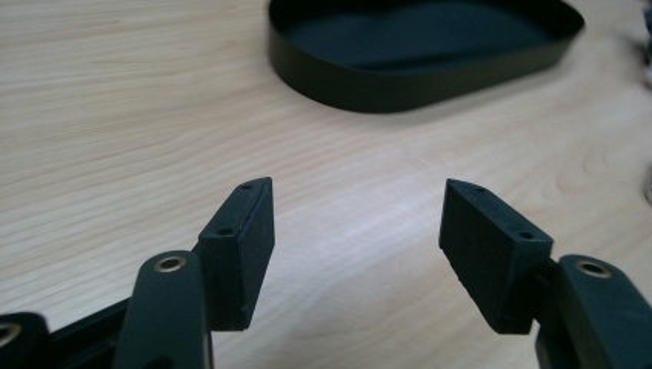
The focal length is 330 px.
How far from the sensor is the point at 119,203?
6.21 inches

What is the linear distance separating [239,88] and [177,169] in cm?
8.0

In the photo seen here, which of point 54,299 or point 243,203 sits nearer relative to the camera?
point 243,203

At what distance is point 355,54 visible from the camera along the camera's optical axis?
0.276m

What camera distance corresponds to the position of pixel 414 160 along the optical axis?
205 millimetres

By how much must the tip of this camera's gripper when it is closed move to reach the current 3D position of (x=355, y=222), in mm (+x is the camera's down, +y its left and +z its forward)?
(12, -6, 57)

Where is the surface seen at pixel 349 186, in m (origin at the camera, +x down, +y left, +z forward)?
(0.001, -0.013, 0.185)

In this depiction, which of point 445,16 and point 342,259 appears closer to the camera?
point 342,259

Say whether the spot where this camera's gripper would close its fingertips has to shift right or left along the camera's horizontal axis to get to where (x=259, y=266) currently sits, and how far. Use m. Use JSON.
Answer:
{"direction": "left", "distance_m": 0.027}

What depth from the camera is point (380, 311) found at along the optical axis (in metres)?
0.142

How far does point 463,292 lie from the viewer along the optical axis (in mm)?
153

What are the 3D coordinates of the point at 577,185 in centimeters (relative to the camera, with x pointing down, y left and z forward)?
(0.0, -16.0, 21.1)

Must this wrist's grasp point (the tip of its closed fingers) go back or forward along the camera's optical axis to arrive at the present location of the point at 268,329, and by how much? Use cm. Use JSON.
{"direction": "forward", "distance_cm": 1.8}

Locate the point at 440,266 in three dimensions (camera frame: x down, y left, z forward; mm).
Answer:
(39, -55, 160)

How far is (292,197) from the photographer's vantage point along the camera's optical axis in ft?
0.573

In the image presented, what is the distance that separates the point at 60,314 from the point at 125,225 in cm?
4.1

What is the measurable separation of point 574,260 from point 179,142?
0.605 ft

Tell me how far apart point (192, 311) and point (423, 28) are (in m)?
0.346

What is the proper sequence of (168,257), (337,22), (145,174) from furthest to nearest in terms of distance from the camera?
(337,22)
(145,174)
(168,257)

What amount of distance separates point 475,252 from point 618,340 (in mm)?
36

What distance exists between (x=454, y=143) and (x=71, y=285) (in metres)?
0.217

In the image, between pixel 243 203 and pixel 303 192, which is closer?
pixel 243 203

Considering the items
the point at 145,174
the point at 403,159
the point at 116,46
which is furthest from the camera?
the point at 116,46

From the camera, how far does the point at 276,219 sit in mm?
165

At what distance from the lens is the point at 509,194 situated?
0.647ft

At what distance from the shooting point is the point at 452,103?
0.251 m

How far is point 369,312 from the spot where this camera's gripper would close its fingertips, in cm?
5.5
